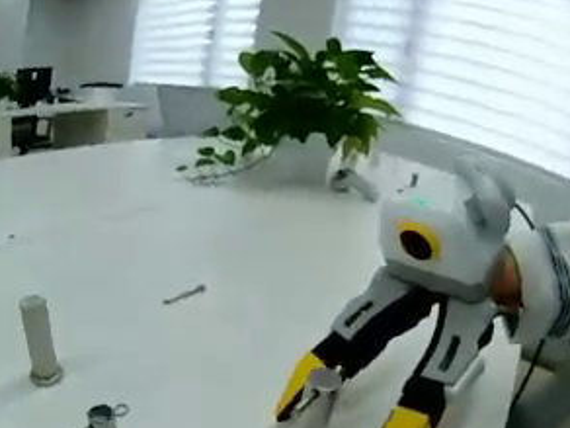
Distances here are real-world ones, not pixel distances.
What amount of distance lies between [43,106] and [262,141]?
2.84m

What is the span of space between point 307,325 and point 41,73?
147.48 inches

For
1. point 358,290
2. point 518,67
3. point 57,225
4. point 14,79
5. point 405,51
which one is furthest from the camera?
point 14,79

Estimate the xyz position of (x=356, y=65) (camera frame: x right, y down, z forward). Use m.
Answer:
(0.163, -0.346, 0.904)

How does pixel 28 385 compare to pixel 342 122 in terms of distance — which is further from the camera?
pixel 342 122

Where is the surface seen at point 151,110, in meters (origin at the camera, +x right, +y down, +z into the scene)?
(-1.209, -1.006, 3.657)

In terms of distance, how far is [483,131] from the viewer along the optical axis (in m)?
2.23

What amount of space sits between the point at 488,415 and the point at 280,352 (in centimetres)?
19.2

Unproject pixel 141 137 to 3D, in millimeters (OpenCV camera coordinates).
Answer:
(-1149, -661, 3231)

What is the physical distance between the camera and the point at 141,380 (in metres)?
0.27

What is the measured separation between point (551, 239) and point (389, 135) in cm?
236.9

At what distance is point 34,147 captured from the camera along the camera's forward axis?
3.39 meters

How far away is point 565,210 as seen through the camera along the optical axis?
1.96 meters

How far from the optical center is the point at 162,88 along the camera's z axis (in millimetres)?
1443

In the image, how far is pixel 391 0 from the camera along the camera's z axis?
2.43 metres

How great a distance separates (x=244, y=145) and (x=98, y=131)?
2.58 meters

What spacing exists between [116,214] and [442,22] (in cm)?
241.4

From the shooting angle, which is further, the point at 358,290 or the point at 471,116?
the point at 471,116

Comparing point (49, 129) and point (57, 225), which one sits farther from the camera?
point (49, 129)

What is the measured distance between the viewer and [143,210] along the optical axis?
0.63m

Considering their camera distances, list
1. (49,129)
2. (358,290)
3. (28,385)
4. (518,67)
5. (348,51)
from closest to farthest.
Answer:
(28,385) < (358,290) < (348,51) < (518,67) < (49,129)

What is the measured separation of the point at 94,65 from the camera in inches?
174.50

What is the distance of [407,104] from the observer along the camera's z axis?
2.47m
